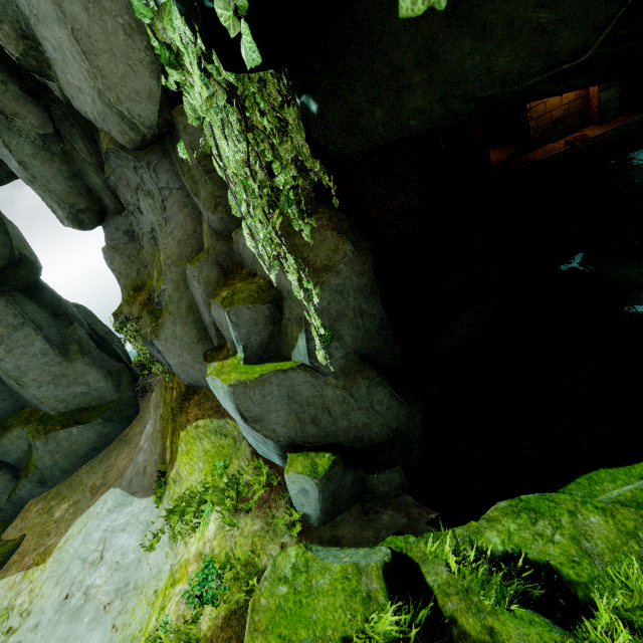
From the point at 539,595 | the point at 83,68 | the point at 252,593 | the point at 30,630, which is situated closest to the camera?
the point at 539,595

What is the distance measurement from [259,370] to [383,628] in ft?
11.9

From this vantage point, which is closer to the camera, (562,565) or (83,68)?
(562,565)

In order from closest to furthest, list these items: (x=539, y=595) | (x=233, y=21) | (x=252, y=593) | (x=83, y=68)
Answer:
(x=233, y=21)
(x=539, y=595)
(x=252, y=593)
(x=83, y=68)

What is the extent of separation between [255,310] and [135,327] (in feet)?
16.2

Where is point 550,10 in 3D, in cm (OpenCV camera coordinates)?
(101, -138, 142)

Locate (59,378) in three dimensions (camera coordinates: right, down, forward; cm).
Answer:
(-988, 214, 1213)

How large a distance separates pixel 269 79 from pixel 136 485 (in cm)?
1075

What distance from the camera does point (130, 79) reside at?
219 inches

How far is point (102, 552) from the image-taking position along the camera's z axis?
8188mm

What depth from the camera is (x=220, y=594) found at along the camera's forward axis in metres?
5.05

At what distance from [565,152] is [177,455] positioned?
1528cm

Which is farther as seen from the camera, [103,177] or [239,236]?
[103,177]

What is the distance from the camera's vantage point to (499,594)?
3584 mm

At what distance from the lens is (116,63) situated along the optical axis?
5.42 meters

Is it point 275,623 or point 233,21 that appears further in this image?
point 275,623

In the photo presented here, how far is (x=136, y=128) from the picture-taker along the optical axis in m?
6.03

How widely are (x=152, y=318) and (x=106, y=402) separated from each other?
694cm

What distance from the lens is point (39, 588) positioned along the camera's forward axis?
8.10 meters

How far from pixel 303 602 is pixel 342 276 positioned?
14.9 ft

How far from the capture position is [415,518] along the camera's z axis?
17.9ft

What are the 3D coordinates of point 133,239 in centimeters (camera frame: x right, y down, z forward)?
(-533, -232, 910)

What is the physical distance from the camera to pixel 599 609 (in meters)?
3.41
